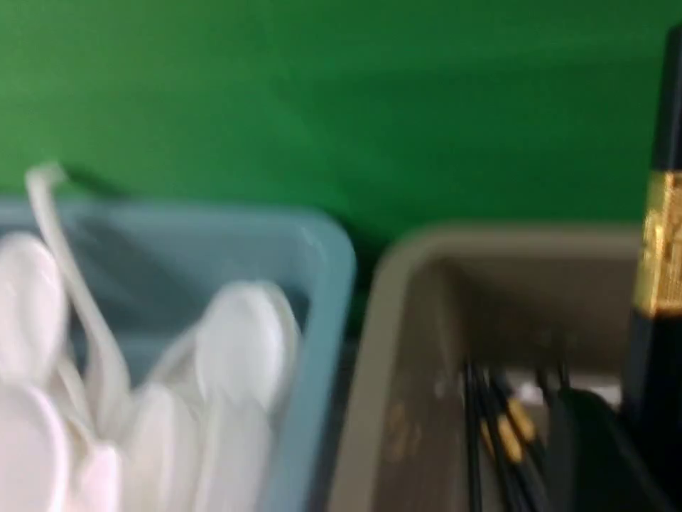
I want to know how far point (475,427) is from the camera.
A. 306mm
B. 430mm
A
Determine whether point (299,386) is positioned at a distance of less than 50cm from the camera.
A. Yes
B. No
A
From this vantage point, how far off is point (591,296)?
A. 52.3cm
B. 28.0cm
B
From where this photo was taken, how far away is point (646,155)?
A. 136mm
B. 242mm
B
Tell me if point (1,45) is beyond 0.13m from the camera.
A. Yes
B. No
A
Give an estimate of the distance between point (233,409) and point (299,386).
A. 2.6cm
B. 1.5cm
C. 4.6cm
A
